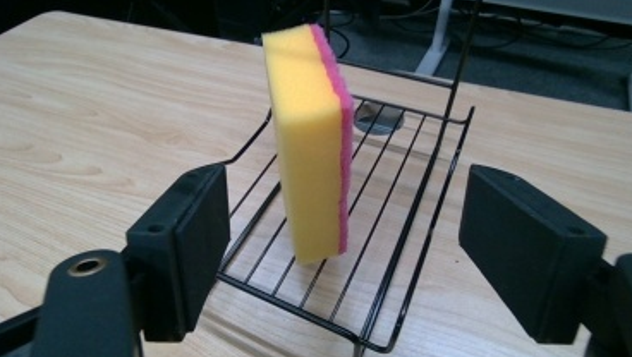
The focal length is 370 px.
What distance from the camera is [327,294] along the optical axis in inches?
9.50

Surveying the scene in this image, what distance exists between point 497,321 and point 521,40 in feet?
5.91

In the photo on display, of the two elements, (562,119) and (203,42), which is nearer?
(562,119)

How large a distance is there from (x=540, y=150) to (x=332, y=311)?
0.748ft

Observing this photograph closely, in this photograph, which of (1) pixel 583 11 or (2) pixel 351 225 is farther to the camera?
(1) pixel 583 11

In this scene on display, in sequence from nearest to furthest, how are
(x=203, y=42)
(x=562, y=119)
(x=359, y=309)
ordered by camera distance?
(x=359, y=309), (x=562, y=119), (x=203, y=42)

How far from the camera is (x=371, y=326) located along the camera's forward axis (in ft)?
0.73

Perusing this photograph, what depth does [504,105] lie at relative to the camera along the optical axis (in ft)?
1.19

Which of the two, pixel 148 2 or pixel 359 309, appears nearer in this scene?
pixel 359 309

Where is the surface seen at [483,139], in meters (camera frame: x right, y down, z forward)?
(0.149, -0.034, 0.331)

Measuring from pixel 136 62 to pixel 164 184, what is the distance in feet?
0.73

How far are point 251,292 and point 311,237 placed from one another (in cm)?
4.3

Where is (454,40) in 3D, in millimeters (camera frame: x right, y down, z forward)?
(618, -619, 1662)

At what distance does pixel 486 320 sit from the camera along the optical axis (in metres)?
0.23

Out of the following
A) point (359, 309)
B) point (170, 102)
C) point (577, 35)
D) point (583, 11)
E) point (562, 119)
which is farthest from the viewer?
point (577, 35)

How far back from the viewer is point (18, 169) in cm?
33.8

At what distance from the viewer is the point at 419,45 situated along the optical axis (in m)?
1.67

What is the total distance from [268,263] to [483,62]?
5.218 feet

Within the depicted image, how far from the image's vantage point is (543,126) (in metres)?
0.34

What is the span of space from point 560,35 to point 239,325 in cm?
199.4

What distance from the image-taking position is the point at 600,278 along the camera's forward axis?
69mm

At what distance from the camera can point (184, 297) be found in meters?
0.07

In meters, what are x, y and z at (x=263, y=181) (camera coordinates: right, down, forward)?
(-0.044, 0.002, 0.311)
